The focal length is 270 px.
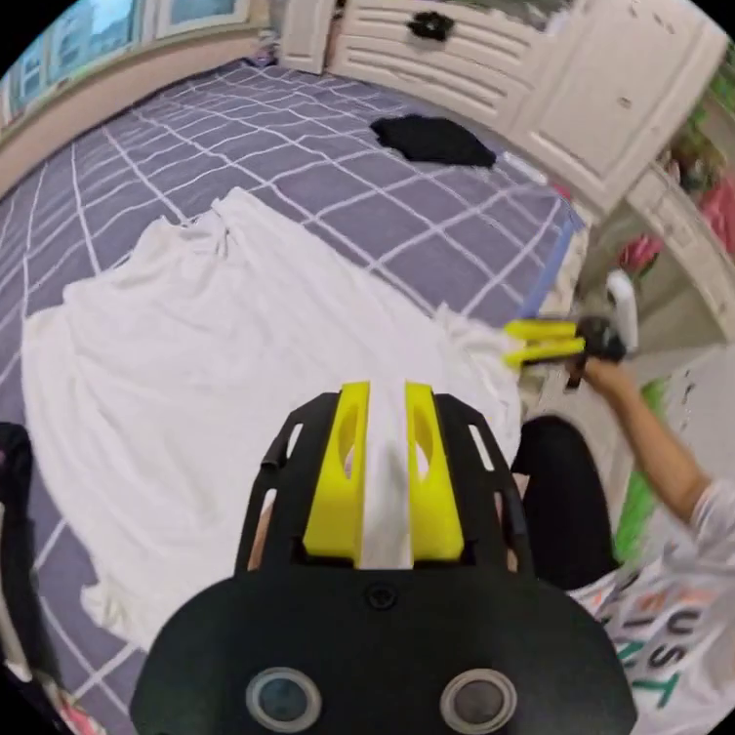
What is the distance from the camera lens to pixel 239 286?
0.462 meters

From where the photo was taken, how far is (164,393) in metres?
0.352

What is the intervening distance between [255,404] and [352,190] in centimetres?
60.6

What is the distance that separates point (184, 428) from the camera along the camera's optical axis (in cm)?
33.9

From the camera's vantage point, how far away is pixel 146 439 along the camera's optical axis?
1.036ft

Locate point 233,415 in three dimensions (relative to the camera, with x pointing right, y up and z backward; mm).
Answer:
(-191, -66, -362)

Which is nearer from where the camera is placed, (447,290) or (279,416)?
(279,416)

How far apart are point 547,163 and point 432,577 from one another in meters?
1.602

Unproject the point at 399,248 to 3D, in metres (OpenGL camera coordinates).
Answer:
(0.069, 0.267, -0.581)

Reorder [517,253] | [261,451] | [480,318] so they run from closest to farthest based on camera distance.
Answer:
[261,451], [480,318], [517,253]

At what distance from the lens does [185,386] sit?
14.40 inches

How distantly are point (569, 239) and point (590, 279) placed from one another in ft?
4.480

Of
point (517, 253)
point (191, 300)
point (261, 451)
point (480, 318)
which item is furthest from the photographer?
point (517, 253)

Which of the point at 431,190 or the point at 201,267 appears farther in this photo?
the point at 431,190

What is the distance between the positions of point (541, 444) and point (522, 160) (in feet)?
4.495

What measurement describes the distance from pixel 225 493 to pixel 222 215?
1.918 ft

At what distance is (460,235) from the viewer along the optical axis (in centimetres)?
65.4

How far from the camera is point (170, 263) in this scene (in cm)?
45.4

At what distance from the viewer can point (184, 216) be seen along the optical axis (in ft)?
1.722

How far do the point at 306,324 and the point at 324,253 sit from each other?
0.178 m

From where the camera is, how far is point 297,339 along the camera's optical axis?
1.431 ft

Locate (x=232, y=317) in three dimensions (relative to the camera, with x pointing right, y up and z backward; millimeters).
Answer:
(-227, 85, -431)

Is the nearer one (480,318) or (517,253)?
(480,318)
